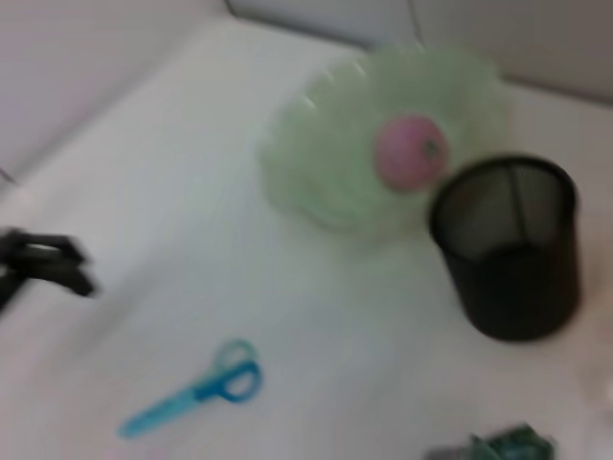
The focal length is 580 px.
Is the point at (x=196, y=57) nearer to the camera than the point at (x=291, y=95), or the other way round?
the point at (x=291, y=95)

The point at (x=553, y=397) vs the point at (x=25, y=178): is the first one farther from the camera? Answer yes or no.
no

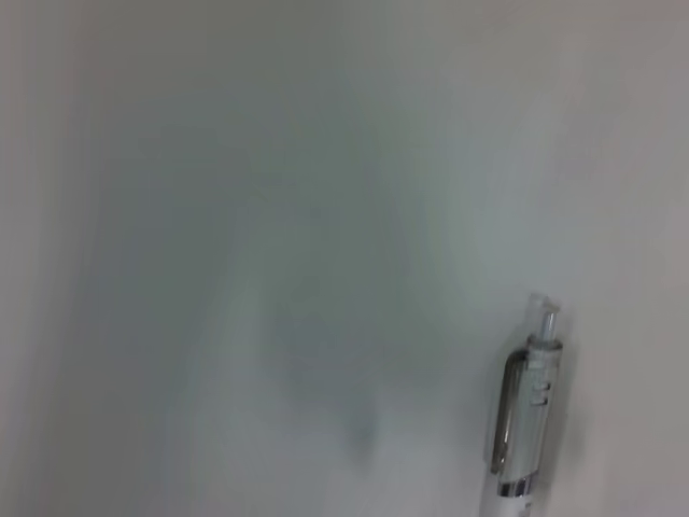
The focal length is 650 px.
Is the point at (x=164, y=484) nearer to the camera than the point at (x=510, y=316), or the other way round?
the point at (x=510, y=316)

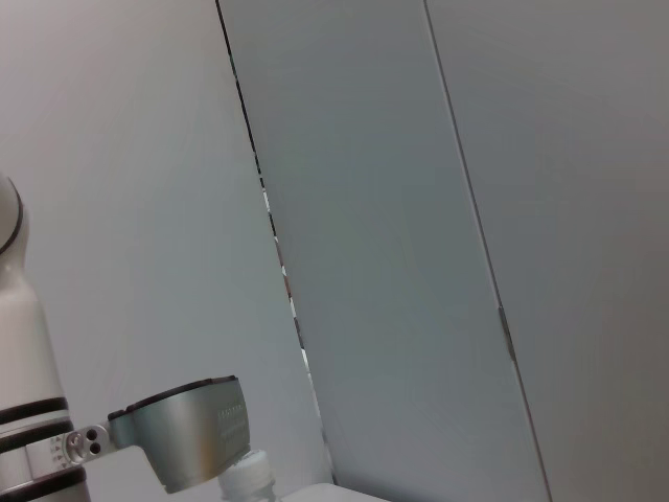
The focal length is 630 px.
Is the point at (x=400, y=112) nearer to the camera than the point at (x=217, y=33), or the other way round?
the point at (x=400, y=112)

